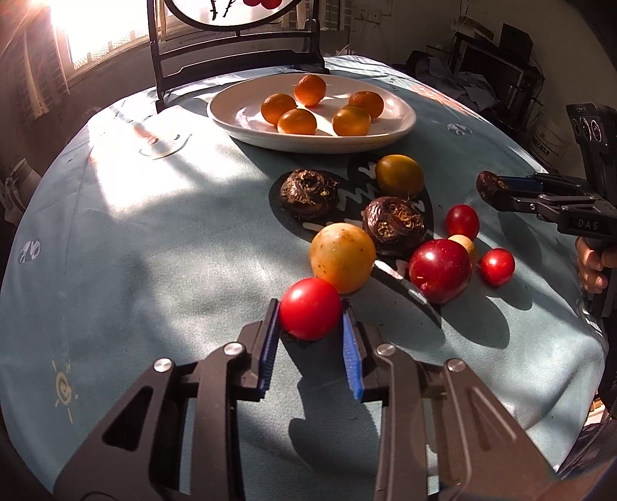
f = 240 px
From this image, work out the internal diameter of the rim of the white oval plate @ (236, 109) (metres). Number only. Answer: 0.24
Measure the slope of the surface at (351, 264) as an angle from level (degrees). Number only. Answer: 46
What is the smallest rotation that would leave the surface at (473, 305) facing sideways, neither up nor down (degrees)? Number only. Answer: 90
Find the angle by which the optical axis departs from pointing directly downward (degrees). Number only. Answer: 35
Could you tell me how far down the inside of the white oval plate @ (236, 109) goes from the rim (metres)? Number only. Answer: 0.03
